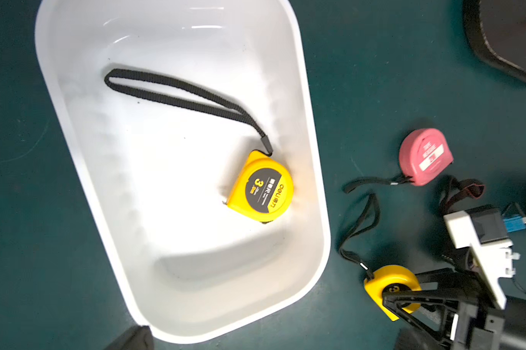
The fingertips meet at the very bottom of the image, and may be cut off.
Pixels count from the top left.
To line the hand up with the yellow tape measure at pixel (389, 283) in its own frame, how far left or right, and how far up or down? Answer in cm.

13.5 centimeters to the right; 13.4 centimeters down

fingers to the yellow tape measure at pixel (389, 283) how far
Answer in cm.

25.3 centimeters

